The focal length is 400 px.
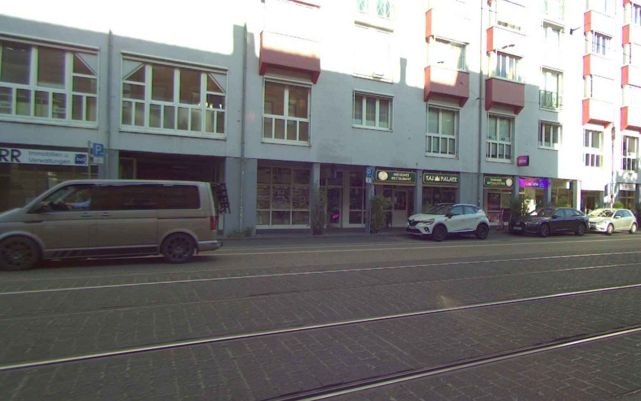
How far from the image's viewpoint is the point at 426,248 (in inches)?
480

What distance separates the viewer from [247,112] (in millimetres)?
16474

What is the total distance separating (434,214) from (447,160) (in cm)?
461

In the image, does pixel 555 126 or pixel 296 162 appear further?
pixel 555 126

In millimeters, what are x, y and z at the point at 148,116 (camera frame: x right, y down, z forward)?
(-6546, -3090, 15712)

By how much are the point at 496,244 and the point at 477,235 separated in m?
4.58

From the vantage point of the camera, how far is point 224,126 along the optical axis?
52.8 ft

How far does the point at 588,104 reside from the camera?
965 inches

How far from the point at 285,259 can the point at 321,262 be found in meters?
1.27

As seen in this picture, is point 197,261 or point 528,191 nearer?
point 197,261

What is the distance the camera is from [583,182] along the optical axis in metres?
25.1

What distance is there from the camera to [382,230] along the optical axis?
60.7 feet

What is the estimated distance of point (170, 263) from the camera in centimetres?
872

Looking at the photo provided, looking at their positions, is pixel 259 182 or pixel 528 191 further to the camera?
pixel 528 191

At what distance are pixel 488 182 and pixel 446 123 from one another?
409cm

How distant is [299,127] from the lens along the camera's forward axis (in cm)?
2039

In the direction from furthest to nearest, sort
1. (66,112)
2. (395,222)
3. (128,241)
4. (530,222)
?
(395,222)
(530,222)
(66,112)
(128,241)

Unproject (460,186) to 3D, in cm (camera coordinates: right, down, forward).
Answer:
(749, -73, 2100)

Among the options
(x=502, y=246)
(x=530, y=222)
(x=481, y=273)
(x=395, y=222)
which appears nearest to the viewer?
(x=481, y=273)

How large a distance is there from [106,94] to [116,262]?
8.06m

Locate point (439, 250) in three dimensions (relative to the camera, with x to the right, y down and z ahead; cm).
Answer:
(349, 142, 1153)

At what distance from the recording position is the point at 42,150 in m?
13.9

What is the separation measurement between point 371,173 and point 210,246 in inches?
414
